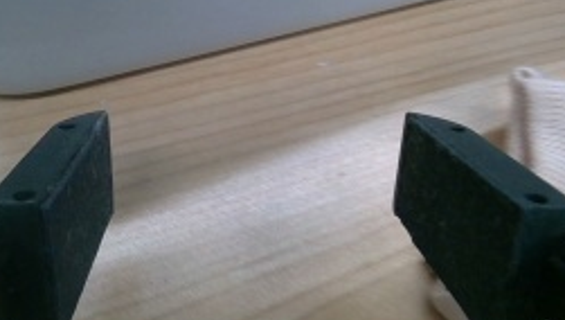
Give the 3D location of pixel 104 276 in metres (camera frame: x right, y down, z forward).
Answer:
(-0.043, 0.028, 0.116)

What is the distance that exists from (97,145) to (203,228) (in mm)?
48

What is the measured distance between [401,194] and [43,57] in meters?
0.096

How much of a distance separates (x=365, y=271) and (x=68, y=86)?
99 mm

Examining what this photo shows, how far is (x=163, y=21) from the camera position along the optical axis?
0.429 feet

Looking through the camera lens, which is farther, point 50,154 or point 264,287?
point 264,287

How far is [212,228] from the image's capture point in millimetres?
128

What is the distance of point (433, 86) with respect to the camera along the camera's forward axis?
168 mm

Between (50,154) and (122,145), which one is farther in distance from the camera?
(122,145)

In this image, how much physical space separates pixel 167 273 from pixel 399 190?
5.8cm

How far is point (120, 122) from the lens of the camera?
0.452 feet

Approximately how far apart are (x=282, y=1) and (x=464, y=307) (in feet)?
0.322

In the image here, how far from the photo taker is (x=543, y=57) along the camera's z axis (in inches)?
7.30

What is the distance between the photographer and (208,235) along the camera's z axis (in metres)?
0.127

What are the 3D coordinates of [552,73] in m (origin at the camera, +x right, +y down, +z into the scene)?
(0.092, -0.031, 0.182)

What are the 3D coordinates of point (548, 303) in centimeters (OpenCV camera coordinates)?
(3.6, 2.0, 7.6)

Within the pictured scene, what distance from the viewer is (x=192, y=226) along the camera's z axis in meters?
0.127

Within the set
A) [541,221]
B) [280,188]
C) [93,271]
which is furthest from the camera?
[280,188]

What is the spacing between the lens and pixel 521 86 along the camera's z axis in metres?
0.132

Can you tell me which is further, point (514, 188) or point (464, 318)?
point (464, 318)

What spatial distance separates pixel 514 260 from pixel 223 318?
67 mm

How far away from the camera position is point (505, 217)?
0.249ft

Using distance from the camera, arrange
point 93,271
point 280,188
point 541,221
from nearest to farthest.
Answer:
point 541,221 → point 93,271 → point 280,188
